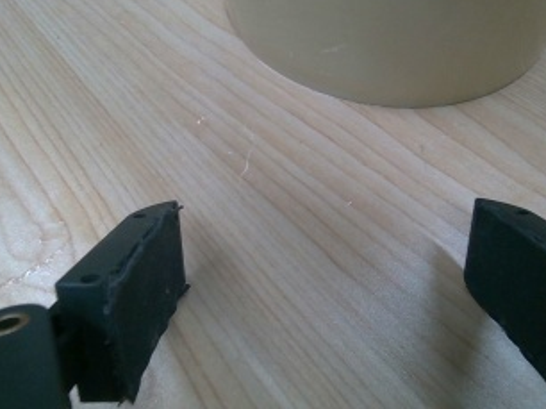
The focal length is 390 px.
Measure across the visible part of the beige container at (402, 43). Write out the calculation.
True span ≈ 10.2 cm
Opposite edges: (247, 43), (545, 43)
Apparent span = 545 - 247 = 298 px
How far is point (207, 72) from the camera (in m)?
0.141
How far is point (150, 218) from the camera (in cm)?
7.8
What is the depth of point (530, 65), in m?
0.139
